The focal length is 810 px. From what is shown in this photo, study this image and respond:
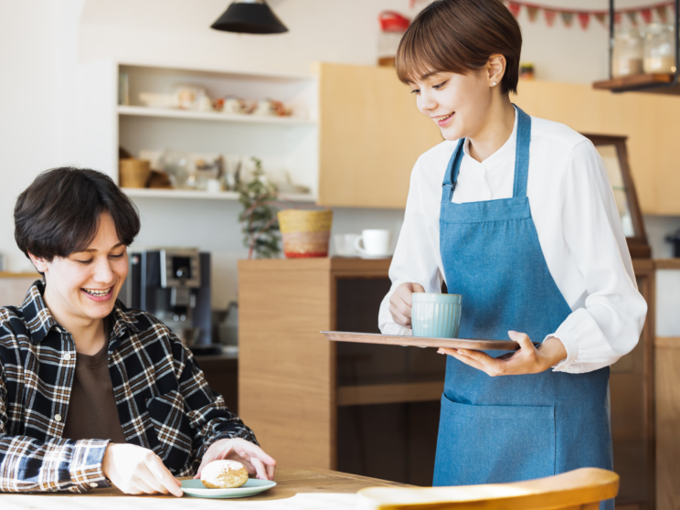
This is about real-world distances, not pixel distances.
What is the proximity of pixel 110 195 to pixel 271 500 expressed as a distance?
0.62m

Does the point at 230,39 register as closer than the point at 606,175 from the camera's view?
No

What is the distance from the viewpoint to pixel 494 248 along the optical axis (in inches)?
54.8

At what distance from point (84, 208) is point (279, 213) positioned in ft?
3.68

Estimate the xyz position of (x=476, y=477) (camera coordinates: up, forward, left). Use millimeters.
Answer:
(-386, 1407, -237)

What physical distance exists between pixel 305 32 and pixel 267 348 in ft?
7.67

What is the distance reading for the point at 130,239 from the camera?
1460 mm

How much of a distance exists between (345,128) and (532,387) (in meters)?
2.80

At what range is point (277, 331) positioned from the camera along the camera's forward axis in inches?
96.6

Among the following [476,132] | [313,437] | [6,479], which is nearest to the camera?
[6,479]

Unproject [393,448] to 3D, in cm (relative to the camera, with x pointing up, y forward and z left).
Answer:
(-58, 242, -16)

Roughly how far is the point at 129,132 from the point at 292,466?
219 cm

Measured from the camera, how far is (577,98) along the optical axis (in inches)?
175

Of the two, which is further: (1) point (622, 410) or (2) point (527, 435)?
(1) point (622, 410)

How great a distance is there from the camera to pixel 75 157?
3.90 metres

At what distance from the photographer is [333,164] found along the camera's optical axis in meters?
4.00

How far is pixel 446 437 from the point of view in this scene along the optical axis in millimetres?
1462

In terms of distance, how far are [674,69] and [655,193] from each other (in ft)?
6.98

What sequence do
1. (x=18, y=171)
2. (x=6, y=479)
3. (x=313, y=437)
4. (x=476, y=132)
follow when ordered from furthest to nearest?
(x=18, y=171) > (x=313, y=437) > (x=476, y=132) > (x=6, y=479)

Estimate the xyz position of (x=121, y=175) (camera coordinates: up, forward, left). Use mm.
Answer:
(362, 3719, 1003)

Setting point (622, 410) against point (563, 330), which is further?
point (622, 410)

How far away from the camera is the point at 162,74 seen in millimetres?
4008

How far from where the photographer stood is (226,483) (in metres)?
1.18
